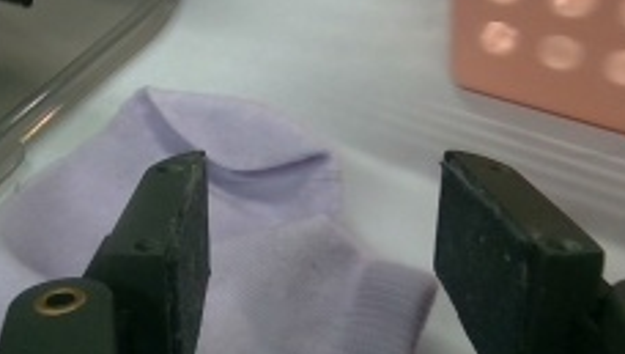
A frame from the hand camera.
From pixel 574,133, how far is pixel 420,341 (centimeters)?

7.0 cm.

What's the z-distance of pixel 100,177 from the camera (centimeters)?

16.1 cm.

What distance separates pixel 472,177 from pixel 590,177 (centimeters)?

7.0 cm.

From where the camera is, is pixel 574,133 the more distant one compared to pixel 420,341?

Yes.

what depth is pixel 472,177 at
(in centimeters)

9.0 cm.

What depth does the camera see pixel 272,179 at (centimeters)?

15.0 cm.

